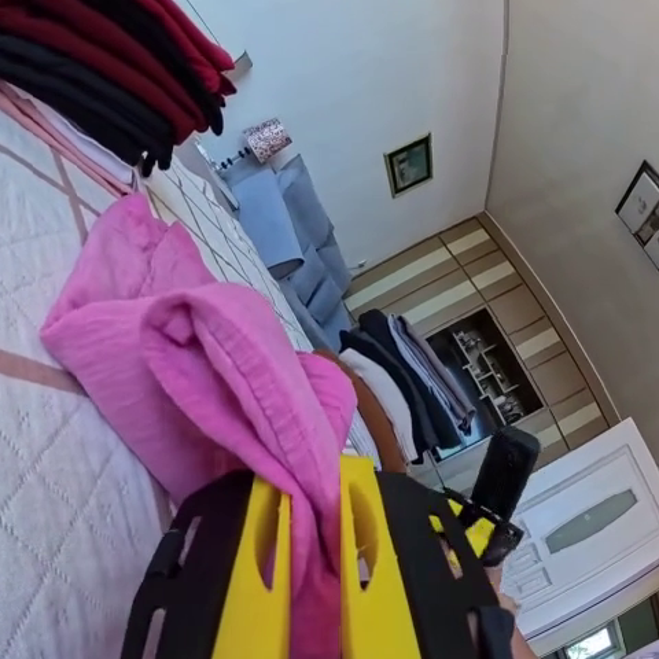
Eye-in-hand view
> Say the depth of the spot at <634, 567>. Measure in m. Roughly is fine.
1.69 m
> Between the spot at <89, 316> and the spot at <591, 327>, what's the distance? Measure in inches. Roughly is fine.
175 in
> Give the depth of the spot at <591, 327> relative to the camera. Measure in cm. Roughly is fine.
359 cm
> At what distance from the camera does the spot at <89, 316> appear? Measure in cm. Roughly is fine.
17 cm
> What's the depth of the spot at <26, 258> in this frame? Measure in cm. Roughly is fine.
18 cm
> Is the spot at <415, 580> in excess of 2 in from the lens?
yep
